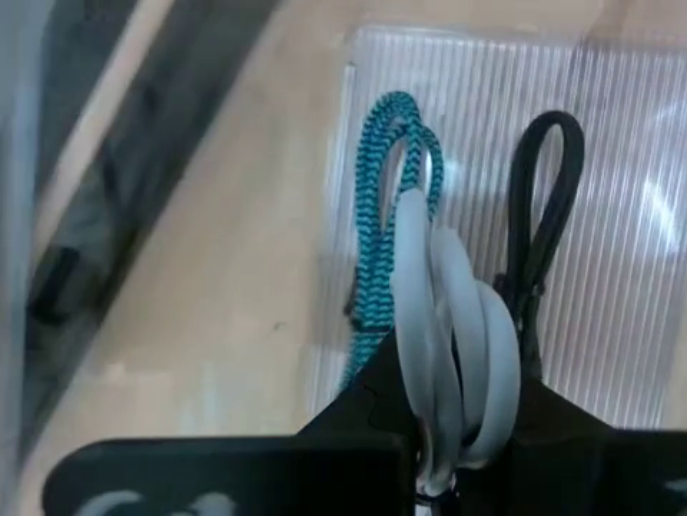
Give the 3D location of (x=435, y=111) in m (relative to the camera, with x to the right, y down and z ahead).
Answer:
(0.030, -0.048, 0.150)

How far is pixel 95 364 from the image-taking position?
0.609 feet

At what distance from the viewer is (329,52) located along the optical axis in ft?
0.514

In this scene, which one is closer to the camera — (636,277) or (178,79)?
(636,277)

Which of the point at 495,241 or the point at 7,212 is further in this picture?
the point at 7,212

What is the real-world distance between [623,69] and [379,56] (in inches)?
3.03

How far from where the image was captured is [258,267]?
168 millimetres

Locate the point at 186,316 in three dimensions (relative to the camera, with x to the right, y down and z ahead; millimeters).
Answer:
(-57, 21, 175)

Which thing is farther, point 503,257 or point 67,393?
point 67,393

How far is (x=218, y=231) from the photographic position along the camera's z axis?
0.558 feet

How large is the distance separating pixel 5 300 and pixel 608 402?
8.50 inches

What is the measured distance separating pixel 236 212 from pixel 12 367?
103 mm

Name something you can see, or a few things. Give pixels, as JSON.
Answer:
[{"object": "white-grey cable", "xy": [457, 337]}]

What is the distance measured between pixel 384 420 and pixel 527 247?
3.99 inches

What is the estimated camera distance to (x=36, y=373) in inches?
7.18

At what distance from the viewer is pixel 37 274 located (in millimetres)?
175

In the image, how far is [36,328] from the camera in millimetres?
179

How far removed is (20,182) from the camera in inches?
7.07
